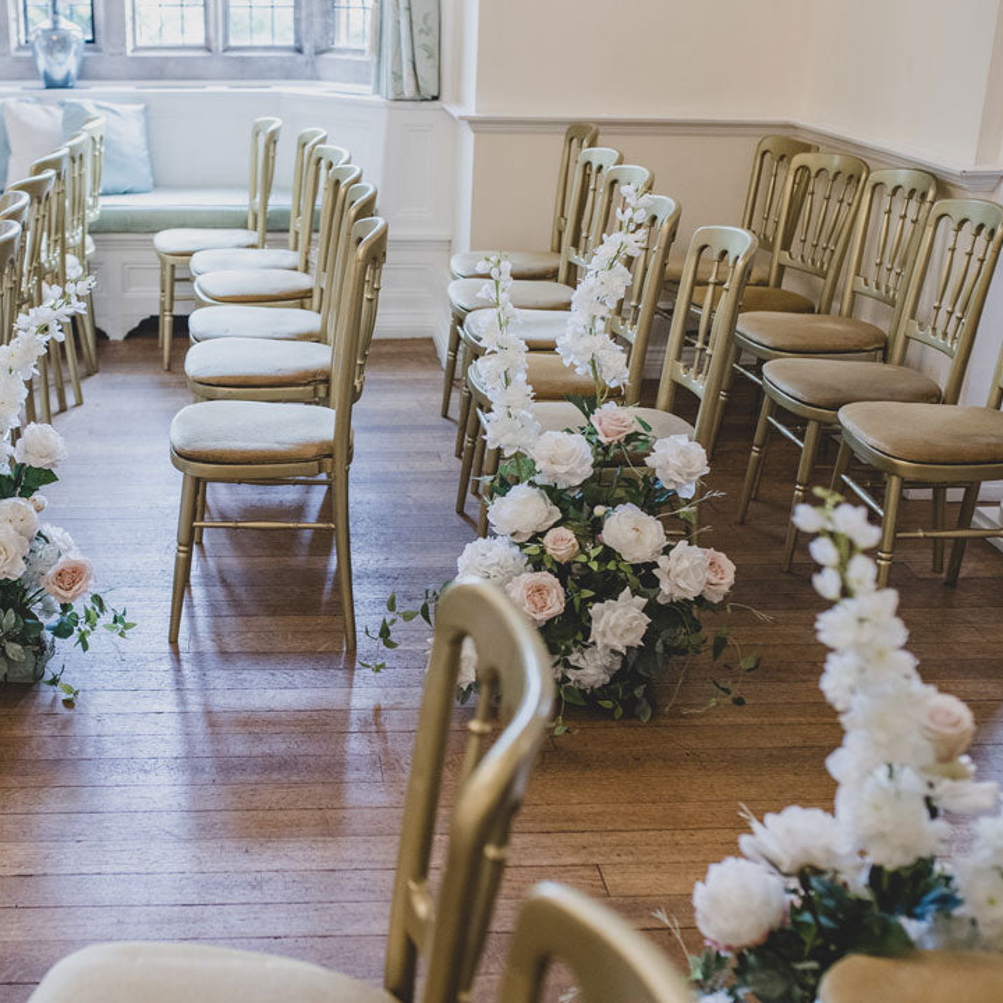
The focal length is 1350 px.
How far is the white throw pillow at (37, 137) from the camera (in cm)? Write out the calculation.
Opposite edges: (11, 99), (11, 185)
Real span ≈ 38.3 cm
Span in pixels = 185 − 99 = 86 px
Distance = focal length × real span ÷ span in pixels = 1350 × 38.3 ÷ 86 = 601.2 cm
